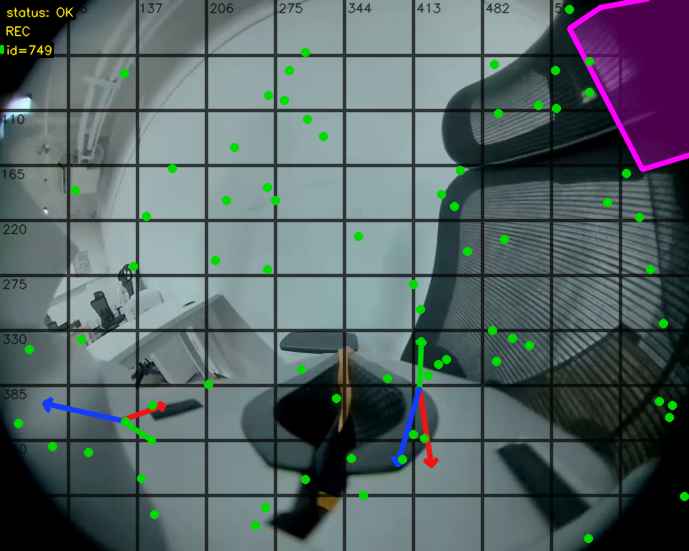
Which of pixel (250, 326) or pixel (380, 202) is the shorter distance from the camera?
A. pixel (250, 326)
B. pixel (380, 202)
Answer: B
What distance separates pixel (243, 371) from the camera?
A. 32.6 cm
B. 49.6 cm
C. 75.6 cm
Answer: C
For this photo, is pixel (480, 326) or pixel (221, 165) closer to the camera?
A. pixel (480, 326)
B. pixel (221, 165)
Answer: A
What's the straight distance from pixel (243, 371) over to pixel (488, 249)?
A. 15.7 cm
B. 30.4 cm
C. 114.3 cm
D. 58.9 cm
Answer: C
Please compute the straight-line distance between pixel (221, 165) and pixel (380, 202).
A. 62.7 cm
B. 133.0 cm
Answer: A
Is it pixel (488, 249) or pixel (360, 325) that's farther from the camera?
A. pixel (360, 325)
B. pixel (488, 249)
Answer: A
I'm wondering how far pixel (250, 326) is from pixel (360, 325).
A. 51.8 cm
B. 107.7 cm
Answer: A
